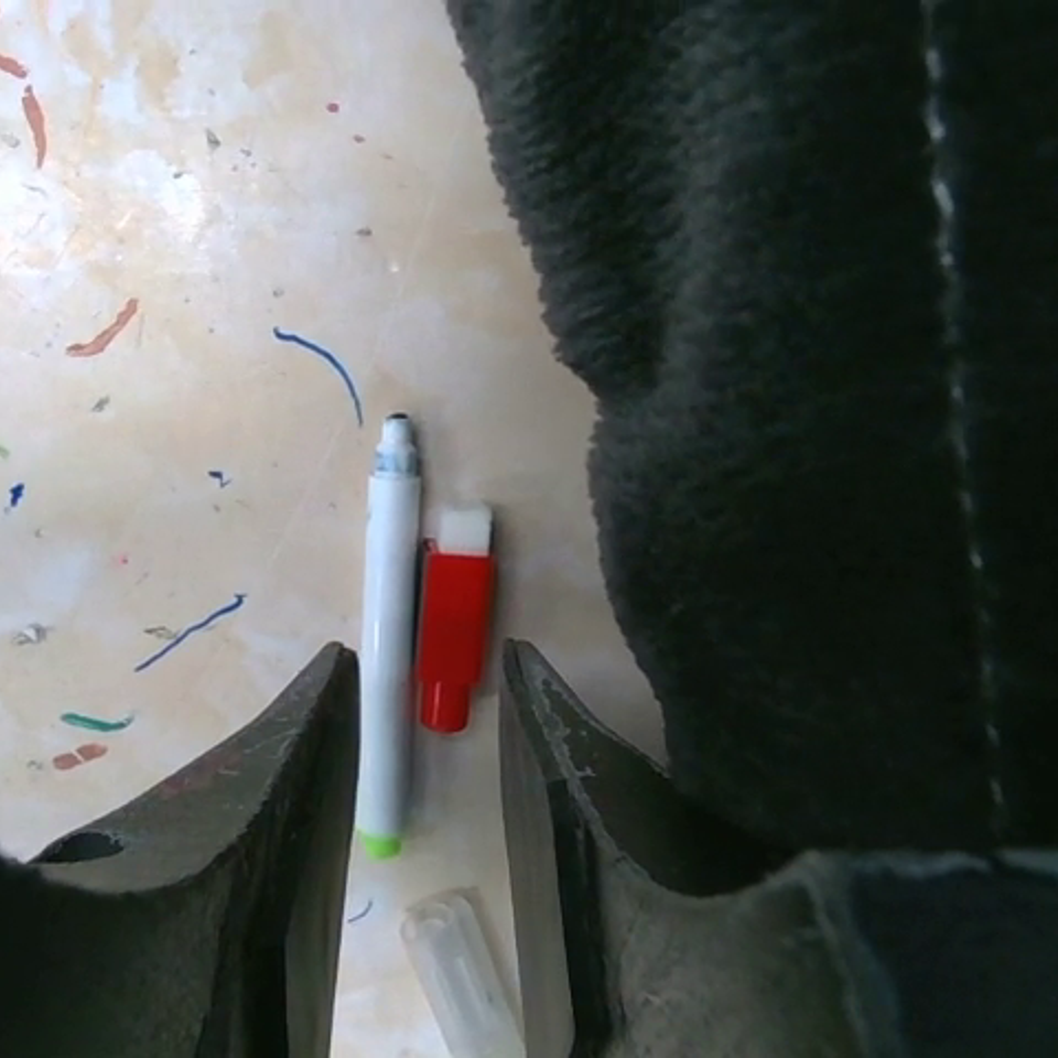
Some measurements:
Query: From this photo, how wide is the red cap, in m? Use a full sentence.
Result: A gripper closing on the red cap needs an opening of about 0.013 m.
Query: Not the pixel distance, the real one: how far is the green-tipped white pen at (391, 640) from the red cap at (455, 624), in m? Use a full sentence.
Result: The direct distance between the green-tipped white pen and the red cap works out to 0.013 m.
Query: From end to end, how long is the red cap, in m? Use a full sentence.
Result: In real life, the red cap is about 0.041 m long.
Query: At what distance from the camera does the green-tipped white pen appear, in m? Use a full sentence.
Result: The green-tipped white pen appears at a camera distance of 0.172 m.
